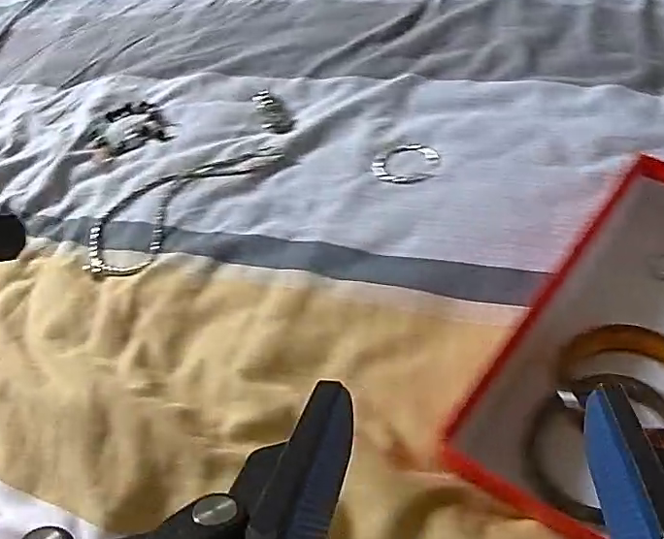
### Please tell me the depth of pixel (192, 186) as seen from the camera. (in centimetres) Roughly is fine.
About 41 centimetres.

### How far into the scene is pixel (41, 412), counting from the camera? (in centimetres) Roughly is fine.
About 31 centimetres from the camera.

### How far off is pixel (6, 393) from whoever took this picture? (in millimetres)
It's about 324 millimetres away.

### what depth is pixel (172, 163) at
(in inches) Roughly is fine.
It's roughly 17 inches from the lens.

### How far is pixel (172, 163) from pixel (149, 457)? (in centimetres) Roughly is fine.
Around 23 centimetres.

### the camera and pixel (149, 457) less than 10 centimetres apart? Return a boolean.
false

